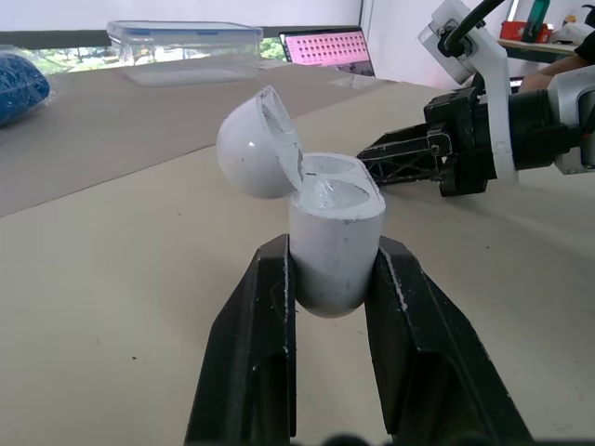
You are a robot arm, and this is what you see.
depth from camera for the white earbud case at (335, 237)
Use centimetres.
7.2 centimeters.

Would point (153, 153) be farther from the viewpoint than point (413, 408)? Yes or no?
Yes.

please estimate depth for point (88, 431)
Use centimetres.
10.6 centimeters.

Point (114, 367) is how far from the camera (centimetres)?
12.5 centimeters.

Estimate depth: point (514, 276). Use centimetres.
18.4 centimeters.

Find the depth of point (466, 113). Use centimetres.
20.9 centimeters.

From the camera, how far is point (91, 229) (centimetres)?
19.4 centimeters.

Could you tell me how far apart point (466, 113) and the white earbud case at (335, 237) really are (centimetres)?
17.6 centimeters.

